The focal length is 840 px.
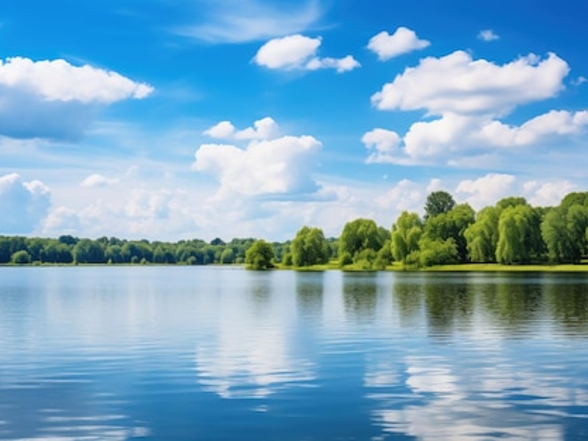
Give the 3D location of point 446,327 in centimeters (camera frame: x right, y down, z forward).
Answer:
(865, 609, 4786)

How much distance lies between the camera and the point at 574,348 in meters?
36.9

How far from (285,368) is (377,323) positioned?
20.5 m

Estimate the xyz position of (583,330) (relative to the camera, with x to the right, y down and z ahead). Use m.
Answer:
(15.52, 5.91, 45.35)

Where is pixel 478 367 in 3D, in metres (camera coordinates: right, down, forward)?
(6.82, 5.42, 31.13)

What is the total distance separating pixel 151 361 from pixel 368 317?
81.2 ft

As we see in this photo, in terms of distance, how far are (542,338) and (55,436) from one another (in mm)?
28010

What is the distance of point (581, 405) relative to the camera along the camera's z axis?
23.5 metres

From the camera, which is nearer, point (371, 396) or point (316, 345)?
point (371, 396)

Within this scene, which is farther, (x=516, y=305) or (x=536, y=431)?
(x=516, y=305)

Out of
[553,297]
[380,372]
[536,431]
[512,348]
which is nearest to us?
[536,431]

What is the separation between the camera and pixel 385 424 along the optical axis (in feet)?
67.8

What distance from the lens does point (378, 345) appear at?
127 feet

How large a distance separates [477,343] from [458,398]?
15386 millimetres

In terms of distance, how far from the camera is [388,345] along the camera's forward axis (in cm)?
3851

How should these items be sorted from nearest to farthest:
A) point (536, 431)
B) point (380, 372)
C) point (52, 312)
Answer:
point (536, 431), point (380, 372), point (52, 312)

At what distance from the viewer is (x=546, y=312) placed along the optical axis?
59.3m

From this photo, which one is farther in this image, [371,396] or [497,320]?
[497,320]

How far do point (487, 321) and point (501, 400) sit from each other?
27875 mm

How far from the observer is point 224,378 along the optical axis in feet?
93.7

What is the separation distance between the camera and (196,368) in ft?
102

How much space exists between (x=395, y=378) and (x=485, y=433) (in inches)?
348

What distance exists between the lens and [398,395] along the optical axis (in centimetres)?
2505
